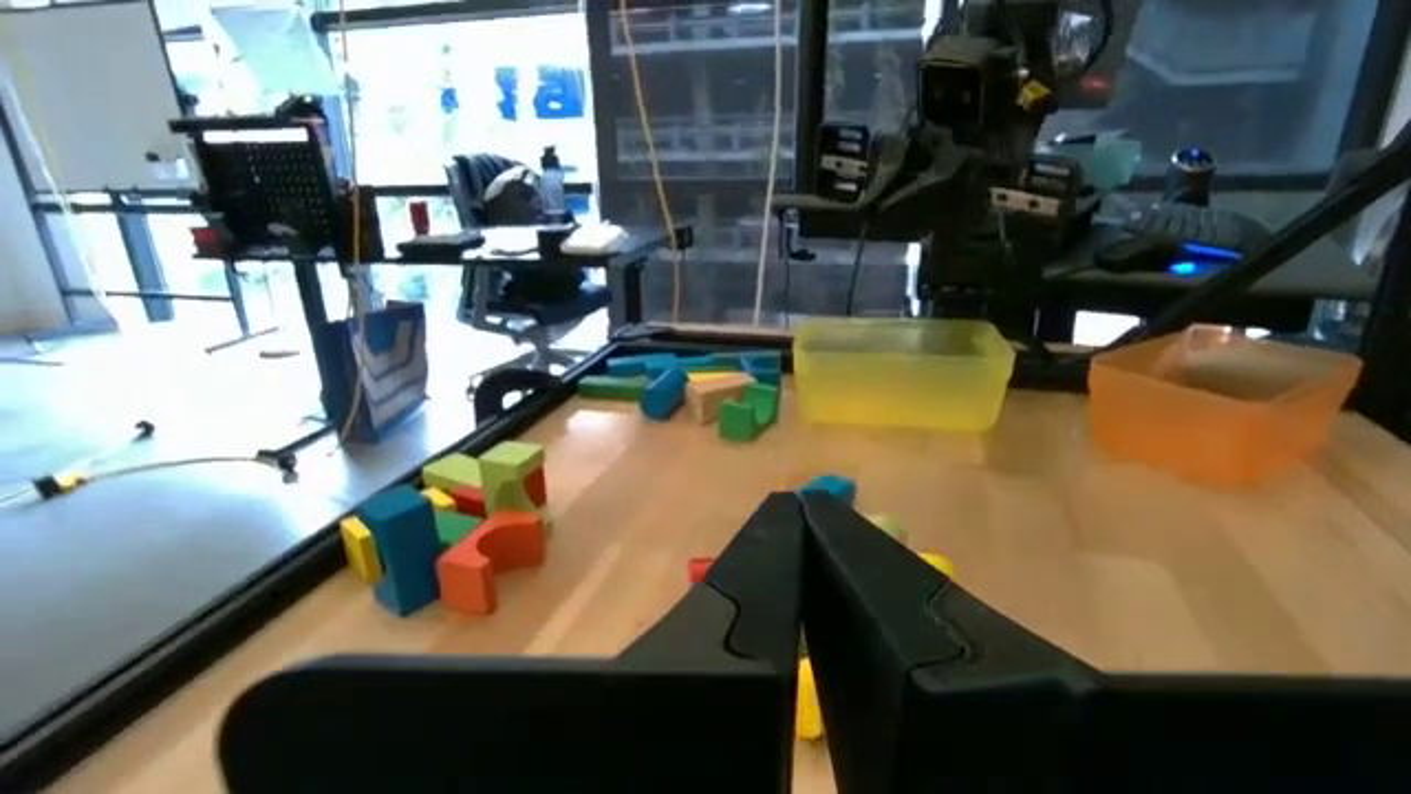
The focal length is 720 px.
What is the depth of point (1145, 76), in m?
2.90
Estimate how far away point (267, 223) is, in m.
2.22
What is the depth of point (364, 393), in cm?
271.5
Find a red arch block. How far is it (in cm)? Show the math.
Pixel: (501, 548)
Edges: (445, 604), (536, 514)
Span in the image = sqrt((536 - 445)^2 + (604 - 514)^2) = 128 px
Real span: about 6.9 cm
Depth = focal length * real span / span in the image = 720 * 6.9 / 128 = 38.8 cm
